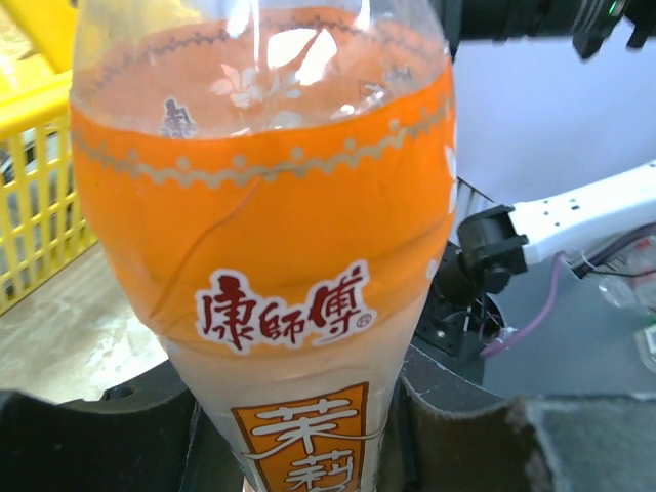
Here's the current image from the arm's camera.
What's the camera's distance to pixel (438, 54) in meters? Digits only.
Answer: 0.053
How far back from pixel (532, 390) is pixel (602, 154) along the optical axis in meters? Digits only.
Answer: 0.113
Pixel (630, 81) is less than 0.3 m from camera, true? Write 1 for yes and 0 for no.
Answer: 0
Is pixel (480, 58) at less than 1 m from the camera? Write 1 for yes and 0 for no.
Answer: 1
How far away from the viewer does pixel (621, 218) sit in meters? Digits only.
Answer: 0.427
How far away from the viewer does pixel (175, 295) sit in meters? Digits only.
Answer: 0.053
